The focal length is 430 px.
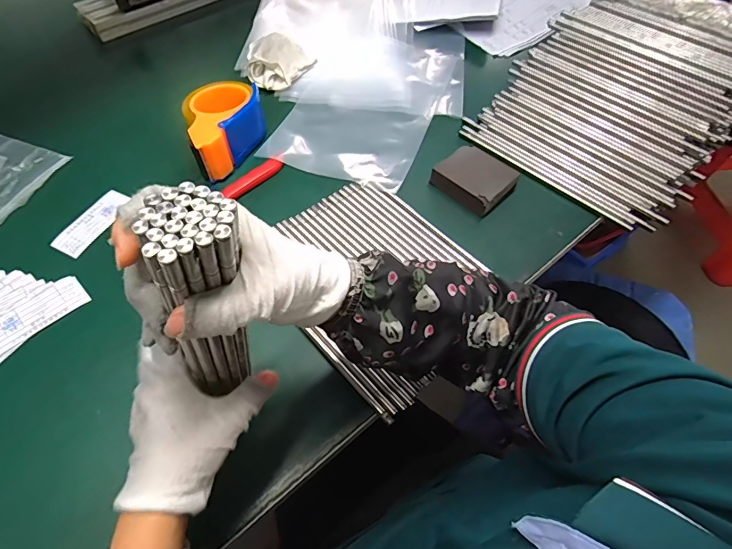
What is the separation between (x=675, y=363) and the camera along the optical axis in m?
0.250

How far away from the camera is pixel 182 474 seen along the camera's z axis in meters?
0.265

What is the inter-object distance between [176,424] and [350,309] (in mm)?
136

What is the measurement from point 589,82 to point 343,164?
0.346 m

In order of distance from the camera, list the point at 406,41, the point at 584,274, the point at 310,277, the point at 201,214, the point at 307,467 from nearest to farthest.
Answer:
1. the point at 201,214
2. the point at 310,277
3. the point at 307,467
4. the point at 406,41
5. the point at 584,274

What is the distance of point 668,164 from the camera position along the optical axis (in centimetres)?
51.8

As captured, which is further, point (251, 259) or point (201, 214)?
point (251, 259)

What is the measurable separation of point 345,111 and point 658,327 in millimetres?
623

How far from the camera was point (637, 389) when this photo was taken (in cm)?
23.9

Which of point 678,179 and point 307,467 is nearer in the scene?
point 307,467

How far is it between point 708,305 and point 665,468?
4.829ft

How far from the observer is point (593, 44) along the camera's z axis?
1.968 ft

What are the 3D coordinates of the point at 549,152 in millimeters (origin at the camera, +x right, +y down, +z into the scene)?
(236, -157, 552)

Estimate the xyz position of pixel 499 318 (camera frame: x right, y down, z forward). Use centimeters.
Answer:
(9.5, 3.1, 30.9)

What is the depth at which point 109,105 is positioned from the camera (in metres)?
0.771

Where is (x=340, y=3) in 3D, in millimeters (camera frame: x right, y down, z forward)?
(-48, -490, 757)

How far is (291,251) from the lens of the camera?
250mm

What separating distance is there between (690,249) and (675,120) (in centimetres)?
93.4

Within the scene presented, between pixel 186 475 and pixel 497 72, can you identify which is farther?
pixel 497 72

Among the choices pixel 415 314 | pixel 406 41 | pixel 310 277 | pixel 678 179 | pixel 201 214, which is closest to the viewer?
pixel 201 214

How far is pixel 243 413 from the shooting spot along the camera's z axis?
29.6 centimetres

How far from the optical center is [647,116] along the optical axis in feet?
1.773

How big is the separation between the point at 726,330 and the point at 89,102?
1812 mm
